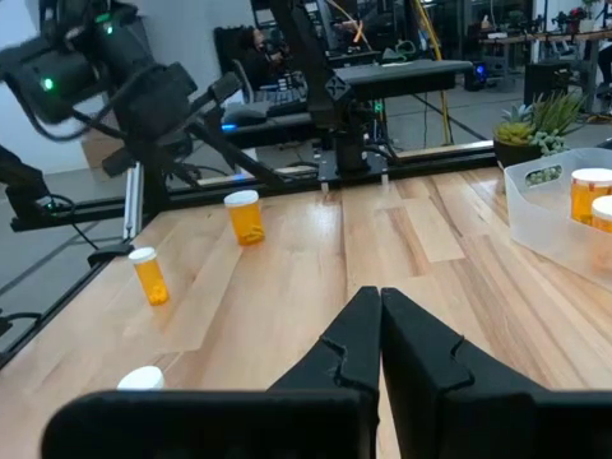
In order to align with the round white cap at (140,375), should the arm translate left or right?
Left
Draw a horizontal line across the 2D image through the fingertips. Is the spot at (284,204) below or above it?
Above
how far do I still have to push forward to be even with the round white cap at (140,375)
0.119m
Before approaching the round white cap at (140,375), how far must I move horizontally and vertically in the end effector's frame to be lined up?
Left 0.140m, down 0.124m
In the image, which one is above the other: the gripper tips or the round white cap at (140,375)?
The gripper tips
